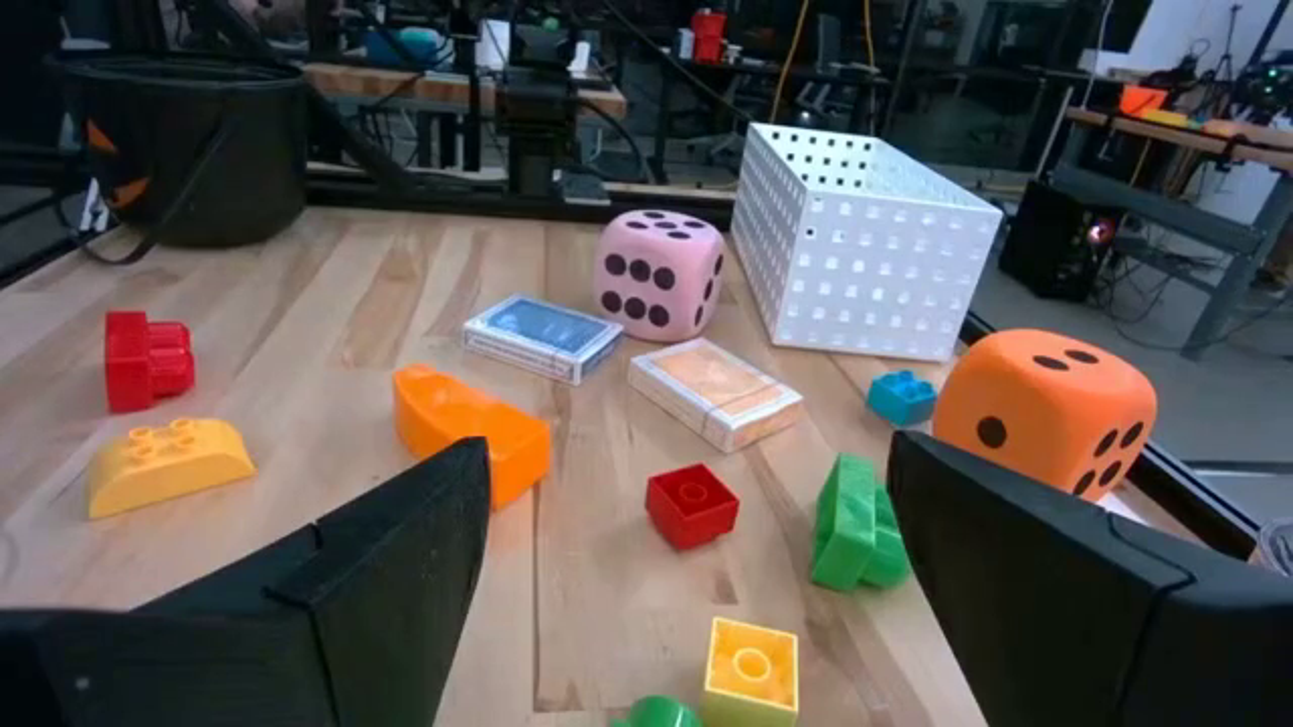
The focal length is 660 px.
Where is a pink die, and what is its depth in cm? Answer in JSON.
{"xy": [657, 281], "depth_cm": 46.3}
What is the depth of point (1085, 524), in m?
0.07
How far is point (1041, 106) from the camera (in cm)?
469.4
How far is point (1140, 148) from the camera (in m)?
3.08
